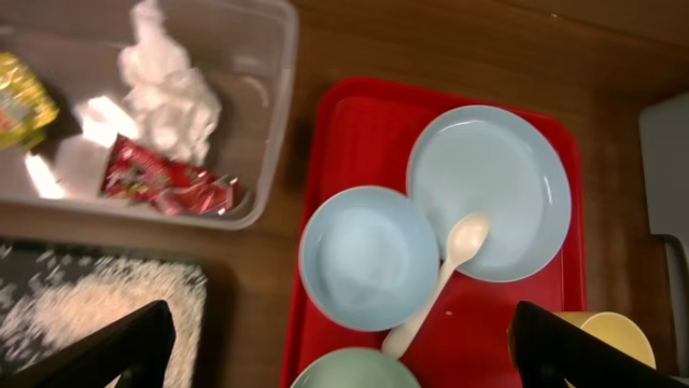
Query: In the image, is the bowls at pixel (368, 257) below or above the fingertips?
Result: Above.
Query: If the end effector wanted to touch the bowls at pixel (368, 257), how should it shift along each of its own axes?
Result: Right 23 mm, down 127 mm, forward 202 mm.
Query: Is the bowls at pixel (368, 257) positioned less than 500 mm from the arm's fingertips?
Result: Yes.
